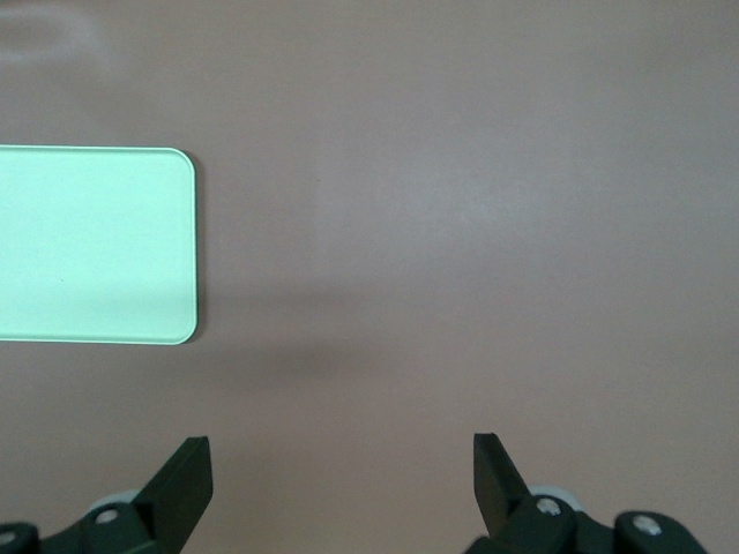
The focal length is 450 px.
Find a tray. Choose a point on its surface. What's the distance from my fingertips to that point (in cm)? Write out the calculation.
Where the fingertips would meet: pixel (342, 441), depth ≈ 16.4 cm
Tray: pixel (98, 219), depth ≈ 60.2 cm
Ahead = object depth - fingertip depth = 60.2 - 16.4 = 43.8 cm
Right of the fingertips ≈ -36.1 cm
Down from the fingertips ≈ -14.0 cm
Distance = √(ahead² + right² + down²) = √(43.8² + (-36.1)² + (-14.0)²) = 58.5 cm
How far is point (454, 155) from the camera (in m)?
0.584
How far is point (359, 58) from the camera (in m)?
0.576
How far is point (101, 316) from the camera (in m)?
0.614
